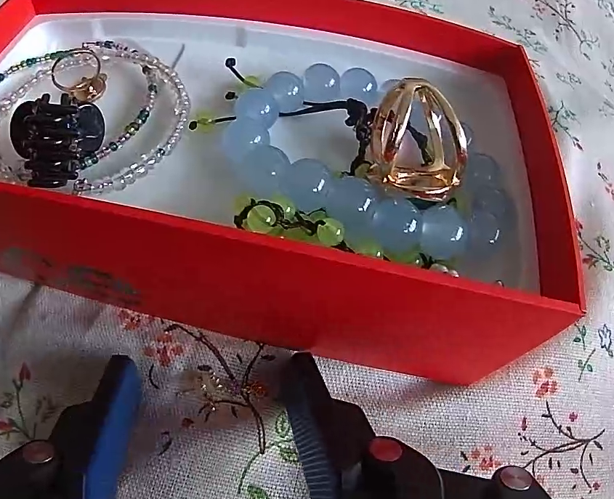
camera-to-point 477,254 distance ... 0.097 m
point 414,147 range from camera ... 0.109 m
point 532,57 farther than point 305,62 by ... 0.099 m
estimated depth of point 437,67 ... 0.128 m
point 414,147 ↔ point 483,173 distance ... 0.020 m
